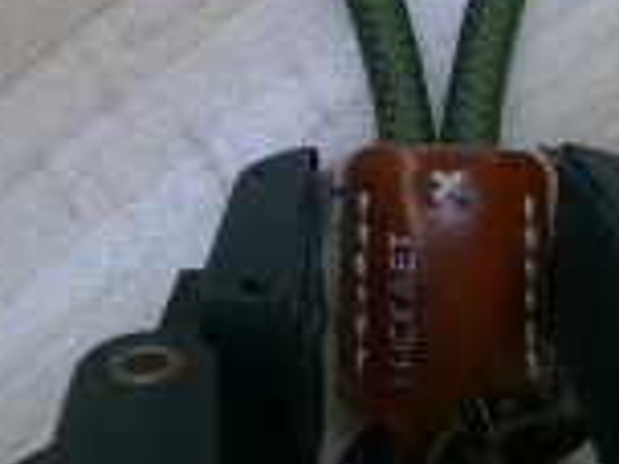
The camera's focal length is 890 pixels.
Input: In terms of distance from the camera, does the spot at (612, 83) exceed the spot at (441, 291)? Answer in JSON.
Output: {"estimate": true}
Input: What distance is the spot at (38, 18) from the camera at, in millimetres? Answer in JSON.
Output: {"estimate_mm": 117}
Input: The spot at (616, 144) — depth, in millimetres? Answer in JSON.
Output: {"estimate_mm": 110}
Input: Find the real distance, not the image one, between the spot at (234, 103) and the spot at (616, 144). Report lengths in millimetres. Answer in JSON.
Output: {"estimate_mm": 49}
Input: Along the viewing direction, how far away is the spot at (221, 116), in millimetres? Answer in JSON.
Output: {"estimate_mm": 115}
